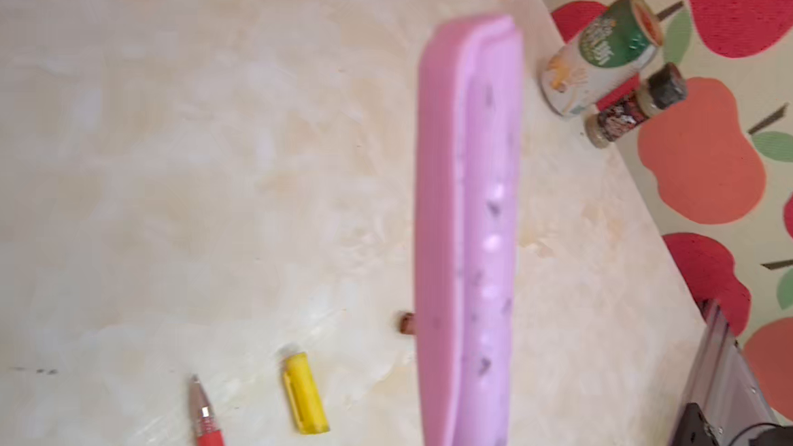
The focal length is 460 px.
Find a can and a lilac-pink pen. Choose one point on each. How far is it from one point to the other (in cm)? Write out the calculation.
Can: at (614, 48), depth ≈ 44.0 cm
Lilac-pink pen: at (468, 78), depth ≈ 5.1 cm
Gap across the image ≈ 24.6 cm
Depth gap = 44.0 − 5.1 = 38.9 cm
Distance = √(gap across the image² + depth gap²) = √(24.6² + 38.9²) = 46.0 cm
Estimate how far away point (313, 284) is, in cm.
27.1
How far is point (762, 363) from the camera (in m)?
0.688
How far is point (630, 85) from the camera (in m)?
0.580
